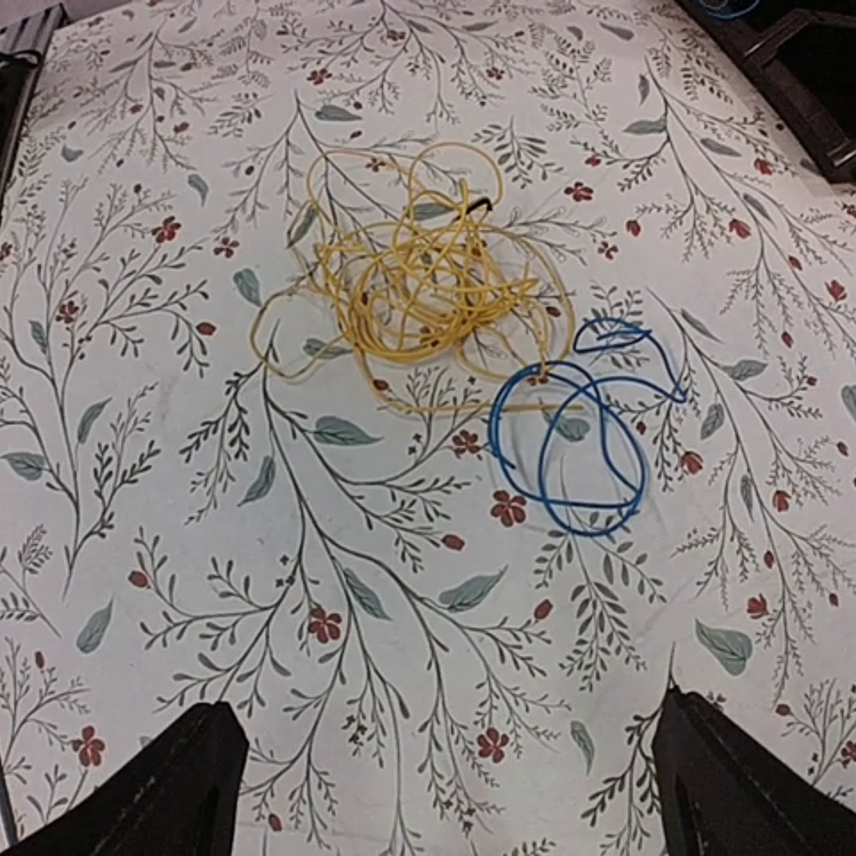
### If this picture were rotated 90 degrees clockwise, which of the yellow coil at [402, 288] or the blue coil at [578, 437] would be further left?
The blue coil.

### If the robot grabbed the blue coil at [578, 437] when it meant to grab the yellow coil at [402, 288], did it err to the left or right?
Right.

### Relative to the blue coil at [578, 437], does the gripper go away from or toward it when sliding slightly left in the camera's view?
Away from.

